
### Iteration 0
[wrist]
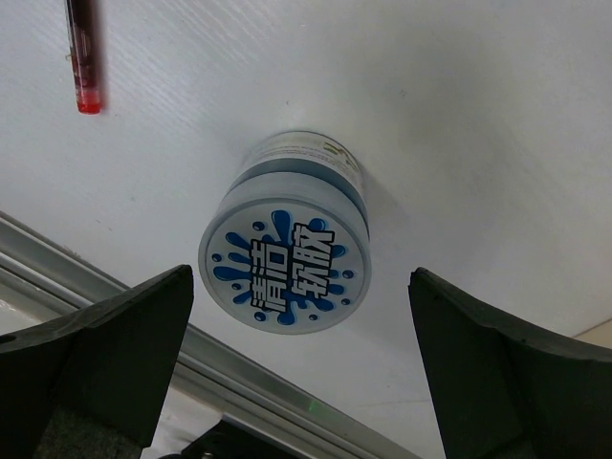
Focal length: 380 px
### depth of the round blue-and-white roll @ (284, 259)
about 13.4 centimetres

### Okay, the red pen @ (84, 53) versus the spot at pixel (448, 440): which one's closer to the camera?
the spot at pixel (448, 440)

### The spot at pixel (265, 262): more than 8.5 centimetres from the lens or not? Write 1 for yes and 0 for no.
1


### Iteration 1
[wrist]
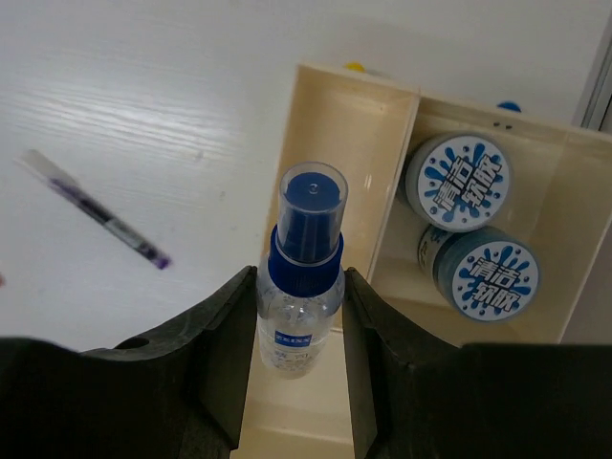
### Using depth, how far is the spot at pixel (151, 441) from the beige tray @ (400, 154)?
about 20.6 centimetres

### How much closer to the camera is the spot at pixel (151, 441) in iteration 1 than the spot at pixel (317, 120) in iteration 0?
11.8 centimetres

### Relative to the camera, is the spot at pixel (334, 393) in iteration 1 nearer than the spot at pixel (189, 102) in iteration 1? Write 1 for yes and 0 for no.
0


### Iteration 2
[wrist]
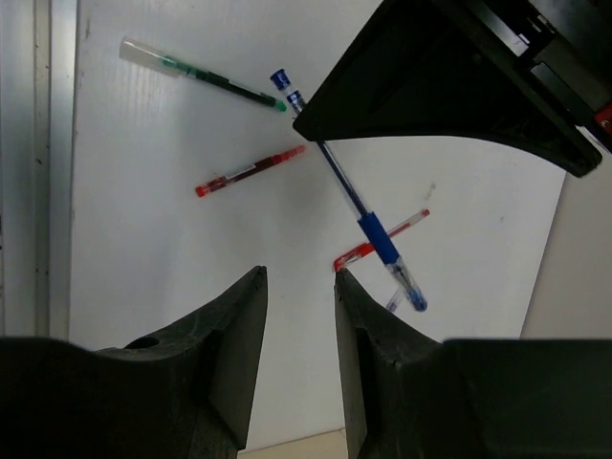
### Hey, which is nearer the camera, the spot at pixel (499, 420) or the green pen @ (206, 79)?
the spot at pixel (499, 420)

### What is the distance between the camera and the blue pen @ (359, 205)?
about 19.6 centimetres


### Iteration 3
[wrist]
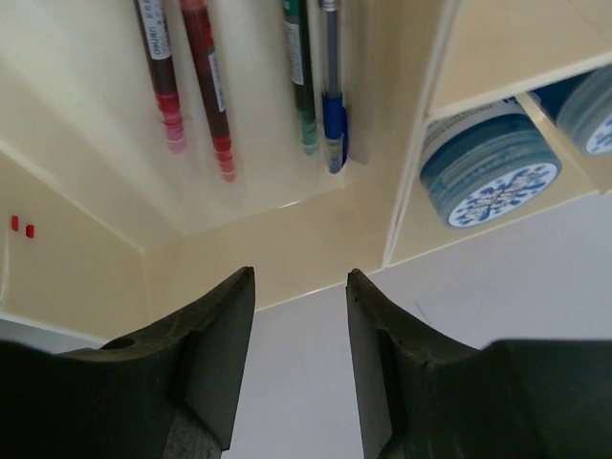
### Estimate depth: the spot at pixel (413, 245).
about 25.4 centimetres

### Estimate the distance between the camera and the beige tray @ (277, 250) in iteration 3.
about 26.2 centimetres

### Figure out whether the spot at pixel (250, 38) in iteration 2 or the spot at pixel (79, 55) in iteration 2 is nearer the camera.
the spot at pixel (79, 55) in iteration 2

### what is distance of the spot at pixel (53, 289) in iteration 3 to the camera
about 16.8 centimetres

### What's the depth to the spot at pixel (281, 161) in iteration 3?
about 22.7 centimetres

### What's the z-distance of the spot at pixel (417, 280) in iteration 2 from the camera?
about 50.6 centimetres

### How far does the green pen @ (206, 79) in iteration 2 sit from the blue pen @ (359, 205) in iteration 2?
about 19.7 centimetres

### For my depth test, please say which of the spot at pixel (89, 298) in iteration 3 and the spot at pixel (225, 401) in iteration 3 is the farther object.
the spot at pixel (89, 298) in iteration 3

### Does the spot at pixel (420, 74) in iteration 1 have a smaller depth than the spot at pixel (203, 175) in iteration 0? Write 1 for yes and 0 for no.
0

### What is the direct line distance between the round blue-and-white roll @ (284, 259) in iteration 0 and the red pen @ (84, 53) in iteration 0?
about 12.8 centimetres

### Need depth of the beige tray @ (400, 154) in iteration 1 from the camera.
about 23.2 centimetres

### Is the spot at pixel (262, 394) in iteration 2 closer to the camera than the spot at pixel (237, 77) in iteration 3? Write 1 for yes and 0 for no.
0

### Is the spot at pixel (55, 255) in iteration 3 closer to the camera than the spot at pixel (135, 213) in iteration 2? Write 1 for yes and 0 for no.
1

